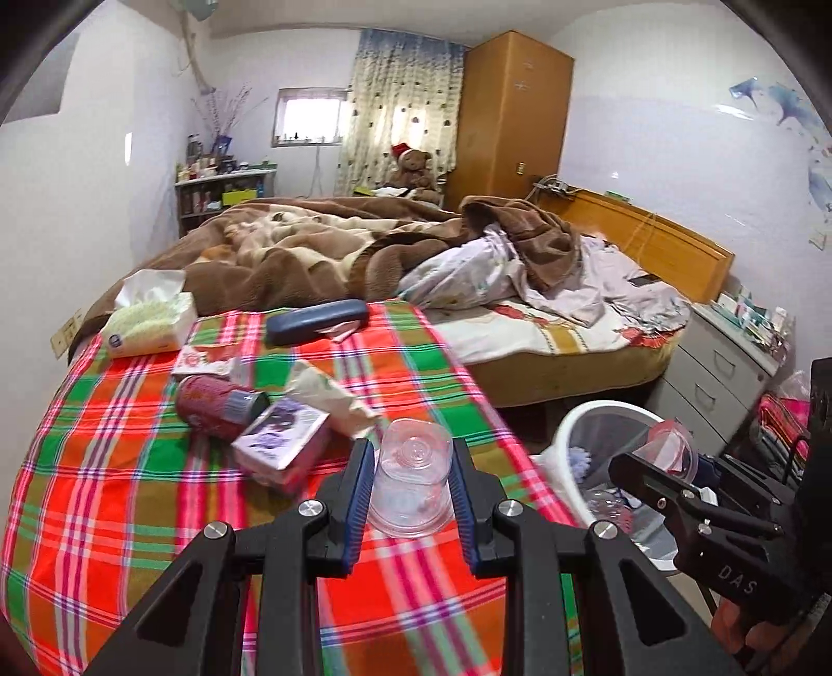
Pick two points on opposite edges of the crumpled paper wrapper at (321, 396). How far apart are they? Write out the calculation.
Physical span: about 9.1 cm
Edges: (289, 375), (371, 429)
Span in pixels = sqrt((371 - 289)^2 + (429 - 375)^2) = 98 px
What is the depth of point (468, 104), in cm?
186.7
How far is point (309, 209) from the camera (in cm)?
136.3
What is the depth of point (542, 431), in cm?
100.9
